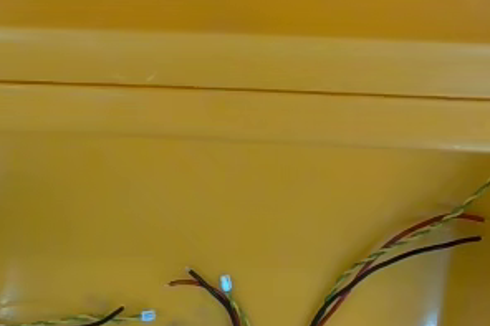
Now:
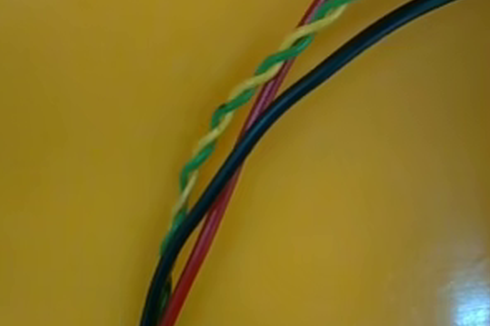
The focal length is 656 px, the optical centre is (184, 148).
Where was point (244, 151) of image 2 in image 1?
[358, 277]
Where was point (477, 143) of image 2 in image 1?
[431, 285]
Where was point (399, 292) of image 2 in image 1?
[397, 325]
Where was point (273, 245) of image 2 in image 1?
[360, 304]
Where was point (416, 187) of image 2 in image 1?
[409, 295]
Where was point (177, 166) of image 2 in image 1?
[336, 276]
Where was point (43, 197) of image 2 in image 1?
[293, 278]
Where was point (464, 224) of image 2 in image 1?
[422, 308]
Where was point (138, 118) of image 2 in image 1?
[328, 261]
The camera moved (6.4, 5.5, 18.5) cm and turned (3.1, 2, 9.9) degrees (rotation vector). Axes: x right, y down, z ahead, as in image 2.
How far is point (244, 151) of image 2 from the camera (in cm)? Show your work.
Match in image 1: (358, 277)
Lens distortion: small
Corrected for the turn = (358, 277) rotated by (-3.1, -2, -9.9) degrees = (358, 283)
Shift in y = 283 - 151 = 132 px
Pixels from centre = 283 - 148 = 135 px
Depth = (focal length * move down - pixels from centre * move ahead) / shift = (656 * 5.5 - 135 * 18.5) / 132 = (3608 - 2497.5) / 132 = 1110.5 / 132 = 8.4 cm
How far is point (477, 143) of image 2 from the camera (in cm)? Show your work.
Match in image 1: (431, 285)
Lens distortion: small
Corrected for the turn = (431, 285) rotated by (-3.1, -2, -9.9) degrees = (431, 278)
Shift in y = 278 - 143 = 135 px
Pixels from centre = 278 - 148 = 130 px
Depth = (focal length * move down - pixels from centre * move ahead) / shift = (656 * 5.5 - 130 * 18.5) / 135 = (3608 - 2405) / 135 = 1203 / 135 = 8.9 cm
